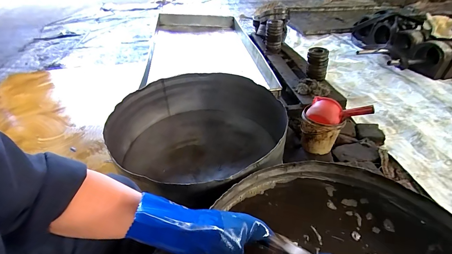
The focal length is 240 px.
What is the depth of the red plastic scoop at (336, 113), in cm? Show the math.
Endpoints: (311, 102), (373, 113)
Real size ~ 27.0 cm
Size in the image = sqrt((373 - 311)**2 + (113 - 102)**2) = 63 px
Distance from the camera = focal length * real size / size in the image = 240 * 27.0 / 63 = 102.9 cm
